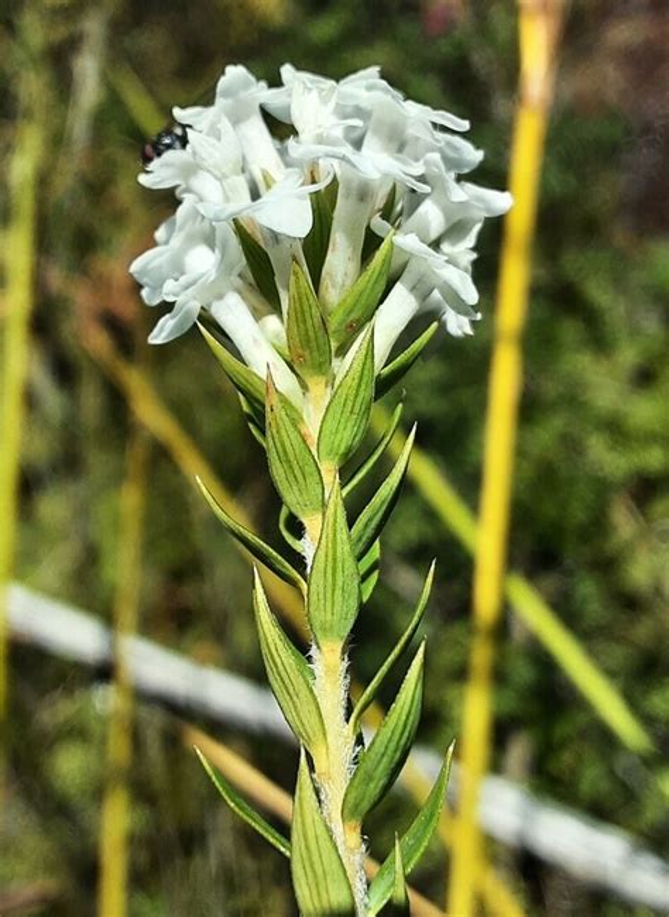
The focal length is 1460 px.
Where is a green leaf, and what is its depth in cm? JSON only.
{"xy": [387, 747], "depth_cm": 12.7}
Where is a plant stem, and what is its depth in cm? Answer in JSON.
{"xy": [338, 761], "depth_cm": 13.0}
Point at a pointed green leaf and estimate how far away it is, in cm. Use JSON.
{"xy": [288, 676], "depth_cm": 12.9}
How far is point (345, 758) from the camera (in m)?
0.131
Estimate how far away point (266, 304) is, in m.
0.155
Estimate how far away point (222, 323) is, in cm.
15.0
